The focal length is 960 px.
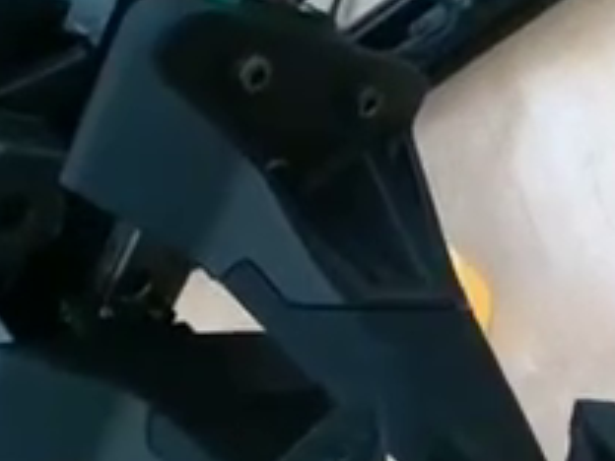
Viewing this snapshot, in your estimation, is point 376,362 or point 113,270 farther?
point 113,270

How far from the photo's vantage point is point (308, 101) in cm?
13.9

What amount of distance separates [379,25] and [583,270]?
0.21m

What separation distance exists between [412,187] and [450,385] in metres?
0.04

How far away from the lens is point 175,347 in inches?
6.20

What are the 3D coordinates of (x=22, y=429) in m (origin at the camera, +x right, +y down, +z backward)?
(-0.041, 0.029, -0.142)

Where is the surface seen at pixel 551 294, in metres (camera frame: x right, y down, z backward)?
(0.090, 0.023, -0.344)

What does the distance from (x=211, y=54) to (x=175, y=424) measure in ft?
0.17

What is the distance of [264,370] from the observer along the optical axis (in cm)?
16.0

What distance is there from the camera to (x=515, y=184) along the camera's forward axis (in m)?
0.39

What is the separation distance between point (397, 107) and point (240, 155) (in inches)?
1.44

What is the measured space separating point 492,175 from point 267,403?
27.5cm

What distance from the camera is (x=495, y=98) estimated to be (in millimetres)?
438

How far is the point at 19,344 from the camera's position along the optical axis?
14.2cm

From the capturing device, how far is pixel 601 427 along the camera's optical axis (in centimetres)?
9.4

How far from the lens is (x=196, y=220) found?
128 mm

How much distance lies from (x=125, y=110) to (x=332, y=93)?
3.2cm

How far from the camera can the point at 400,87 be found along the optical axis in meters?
0.15

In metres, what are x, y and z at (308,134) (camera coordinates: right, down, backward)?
(0.001, -0.014, -0.141)
